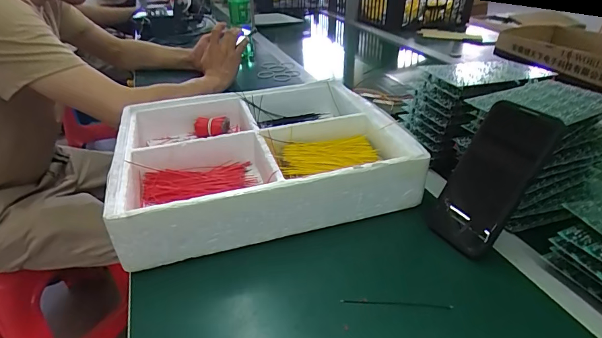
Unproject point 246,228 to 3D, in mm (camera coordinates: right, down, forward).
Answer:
(-63, 68, 439)

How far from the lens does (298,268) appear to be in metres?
0.42

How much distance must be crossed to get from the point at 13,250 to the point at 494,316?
89.0 cm

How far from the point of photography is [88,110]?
68.5 cm

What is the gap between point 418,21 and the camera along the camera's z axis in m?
1.44

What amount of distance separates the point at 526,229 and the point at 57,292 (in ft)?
4.97

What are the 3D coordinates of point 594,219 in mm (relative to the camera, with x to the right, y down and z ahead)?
(290, 50, 378)

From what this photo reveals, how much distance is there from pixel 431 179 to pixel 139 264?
42.5 centimetres

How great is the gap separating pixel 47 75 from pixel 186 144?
329 millimetres

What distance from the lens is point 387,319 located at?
0.37 meters

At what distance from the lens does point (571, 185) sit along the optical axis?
49.3 cm

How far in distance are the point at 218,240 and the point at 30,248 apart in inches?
23.25

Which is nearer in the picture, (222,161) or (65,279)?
(222,161)

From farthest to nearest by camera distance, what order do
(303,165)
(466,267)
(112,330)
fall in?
1. (112,330)
2. (303,165)
3. (466,267)

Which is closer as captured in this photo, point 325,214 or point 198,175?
point 325,214

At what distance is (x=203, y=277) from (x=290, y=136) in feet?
0.78

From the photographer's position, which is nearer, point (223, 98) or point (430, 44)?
point (223, 98)

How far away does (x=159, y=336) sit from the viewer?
36.0 centimetres

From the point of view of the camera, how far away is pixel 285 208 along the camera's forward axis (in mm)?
440

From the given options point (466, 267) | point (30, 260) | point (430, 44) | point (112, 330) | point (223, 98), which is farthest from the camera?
point (430, 44)

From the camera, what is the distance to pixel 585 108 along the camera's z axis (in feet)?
1.50

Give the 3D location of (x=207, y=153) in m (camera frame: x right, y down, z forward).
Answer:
(-0.133, -0.022, 0.542)

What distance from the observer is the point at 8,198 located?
0.81 meters
